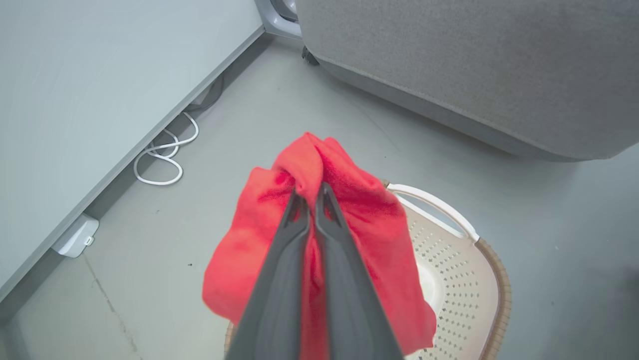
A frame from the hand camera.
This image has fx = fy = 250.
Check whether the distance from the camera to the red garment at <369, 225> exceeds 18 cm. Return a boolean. false
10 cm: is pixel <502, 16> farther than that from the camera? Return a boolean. true
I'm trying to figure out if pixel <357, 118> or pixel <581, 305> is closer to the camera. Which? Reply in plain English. Closer: pixel <581, 305>
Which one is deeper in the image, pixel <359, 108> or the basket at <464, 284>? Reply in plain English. Pixel <359, 108> sits farther back.
